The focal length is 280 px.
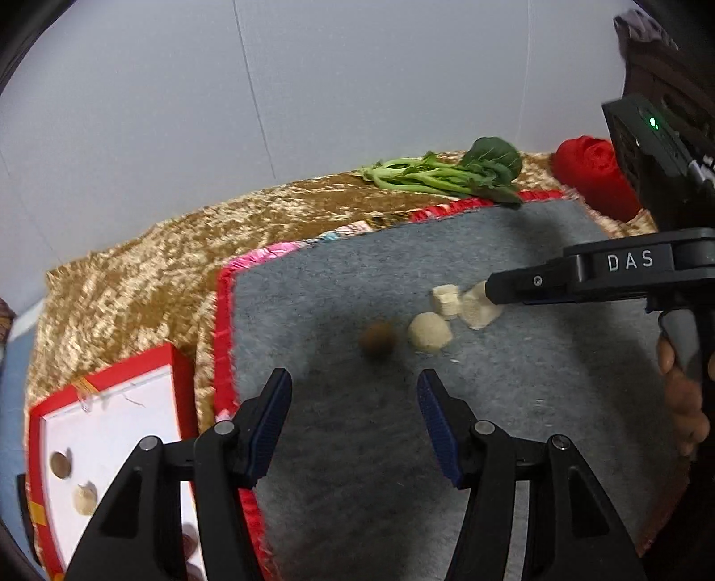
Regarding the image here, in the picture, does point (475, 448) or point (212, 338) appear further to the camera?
point (212, 338)

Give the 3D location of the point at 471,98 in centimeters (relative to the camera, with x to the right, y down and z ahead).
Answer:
(15.8, -27.6, 27.1)

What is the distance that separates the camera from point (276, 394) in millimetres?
97

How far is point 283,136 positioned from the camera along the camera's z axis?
26.5 cm

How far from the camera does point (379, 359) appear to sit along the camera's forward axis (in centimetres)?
17.0

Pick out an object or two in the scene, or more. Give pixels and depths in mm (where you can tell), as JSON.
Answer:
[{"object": "pale round chunk", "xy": [430, 332], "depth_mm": 164}, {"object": "gray mat", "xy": [358, 469], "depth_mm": 129}, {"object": "gold cloth", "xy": [134, 277], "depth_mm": 227}, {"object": "small brown fruit", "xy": [378, 338], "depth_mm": 160}, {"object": "red box", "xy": [112, 447]}]

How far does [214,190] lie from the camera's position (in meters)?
0.28

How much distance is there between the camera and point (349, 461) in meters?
0.13

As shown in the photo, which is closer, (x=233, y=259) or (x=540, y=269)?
(x=540, y=269)

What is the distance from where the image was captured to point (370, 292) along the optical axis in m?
0.20

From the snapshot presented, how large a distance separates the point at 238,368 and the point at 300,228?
140 mm

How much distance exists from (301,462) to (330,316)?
97 millimetres

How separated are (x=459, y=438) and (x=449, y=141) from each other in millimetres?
377

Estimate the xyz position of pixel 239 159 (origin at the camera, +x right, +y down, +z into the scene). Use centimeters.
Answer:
(-13.3, -16.5, 26.7)

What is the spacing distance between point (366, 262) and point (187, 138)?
245 millimetres

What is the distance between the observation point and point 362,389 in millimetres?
159

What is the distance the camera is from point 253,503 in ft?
0.37

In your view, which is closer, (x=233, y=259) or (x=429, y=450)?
(x=429, y=450)
